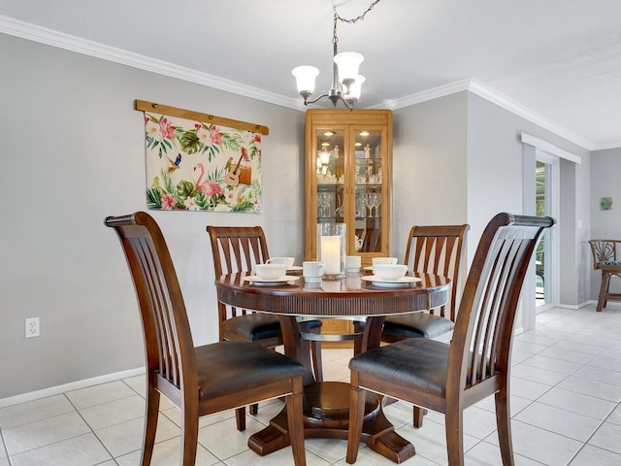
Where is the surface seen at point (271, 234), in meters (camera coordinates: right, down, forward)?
(-0.35, 0.01, 3.59)

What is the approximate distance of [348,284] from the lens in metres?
1.60

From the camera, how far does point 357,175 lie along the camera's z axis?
369 centimetres

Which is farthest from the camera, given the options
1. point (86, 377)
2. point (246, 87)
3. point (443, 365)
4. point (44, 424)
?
point (246, 87)

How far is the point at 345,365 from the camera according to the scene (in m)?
2.98

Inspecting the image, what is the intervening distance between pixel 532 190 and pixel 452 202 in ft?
4.15

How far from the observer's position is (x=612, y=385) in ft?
8.64

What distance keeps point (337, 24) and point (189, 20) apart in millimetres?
868

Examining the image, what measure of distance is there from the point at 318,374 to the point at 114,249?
5.20ft

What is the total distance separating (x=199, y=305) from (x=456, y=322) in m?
2.28

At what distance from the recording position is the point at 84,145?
2.59 m

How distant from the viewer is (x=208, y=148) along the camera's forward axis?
10.4 ft

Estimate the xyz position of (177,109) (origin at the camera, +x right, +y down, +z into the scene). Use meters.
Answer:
(-1.00, -0.92, 3.00)

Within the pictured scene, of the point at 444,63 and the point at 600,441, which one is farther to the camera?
the point at 444,63

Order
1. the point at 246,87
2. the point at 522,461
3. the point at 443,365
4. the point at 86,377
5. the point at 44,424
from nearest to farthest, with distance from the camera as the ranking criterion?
the point at 443,365 → the point at 522,461 → the point at 44,424 → the point at 86,377 → the point at 246,87

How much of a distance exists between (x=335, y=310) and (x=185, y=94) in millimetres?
2383

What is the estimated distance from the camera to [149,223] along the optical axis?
123 centimetres

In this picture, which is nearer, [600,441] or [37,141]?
[600,441]

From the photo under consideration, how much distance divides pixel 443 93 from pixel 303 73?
1.85m

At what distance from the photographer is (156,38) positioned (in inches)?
101

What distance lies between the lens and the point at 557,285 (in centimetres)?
541

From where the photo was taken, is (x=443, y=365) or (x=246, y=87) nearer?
(x=443, y=365)

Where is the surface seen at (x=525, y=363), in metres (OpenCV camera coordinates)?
(1.64, 1.00, 3.08)
